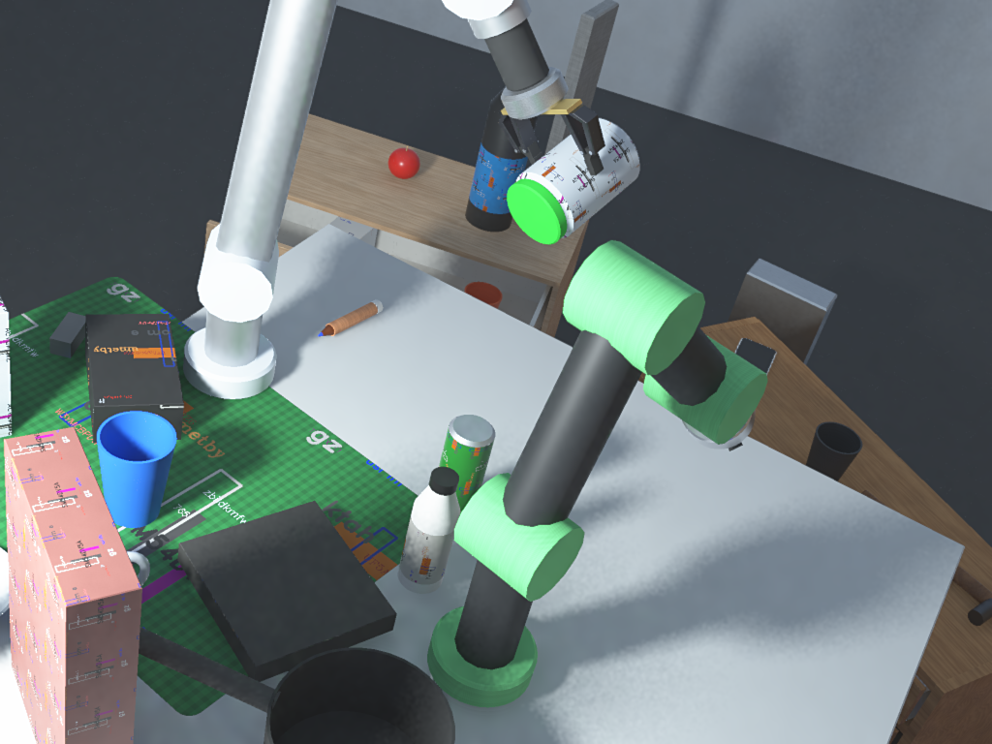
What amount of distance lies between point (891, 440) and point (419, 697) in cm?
233.7

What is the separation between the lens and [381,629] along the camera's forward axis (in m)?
1.382

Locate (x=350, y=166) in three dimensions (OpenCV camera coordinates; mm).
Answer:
(-277, -391, 2523)

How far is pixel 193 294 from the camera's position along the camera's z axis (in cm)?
321.0

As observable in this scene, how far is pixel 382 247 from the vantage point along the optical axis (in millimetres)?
2606

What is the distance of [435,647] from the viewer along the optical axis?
4.427 feet

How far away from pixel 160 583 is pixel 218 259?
1.230ft

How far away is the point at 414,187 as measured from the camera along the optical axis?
8.237 ft

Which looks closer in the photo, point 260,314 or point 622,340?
point 622,340

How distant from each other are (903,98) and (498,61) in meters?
3.218

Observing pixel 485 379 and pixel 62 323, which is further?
pixel 485 379

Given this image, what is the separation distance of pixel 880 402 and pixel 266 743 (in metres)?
2.595

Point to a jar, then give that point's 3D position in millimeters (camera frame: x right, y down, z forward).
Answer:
[571,186], at (82, -203, 1455)

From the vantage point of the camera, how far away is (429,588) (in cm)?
144.3

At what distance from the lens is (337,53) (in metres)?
4.348

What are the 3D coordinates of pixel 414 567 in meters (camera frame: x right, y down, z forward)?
(-0.088, 0.209, 1.423)

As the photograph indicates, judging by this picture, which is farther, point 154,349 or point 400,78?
point 400,78

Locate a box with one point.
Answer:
(285,589)

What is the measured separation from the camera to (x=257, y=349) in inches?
64.34
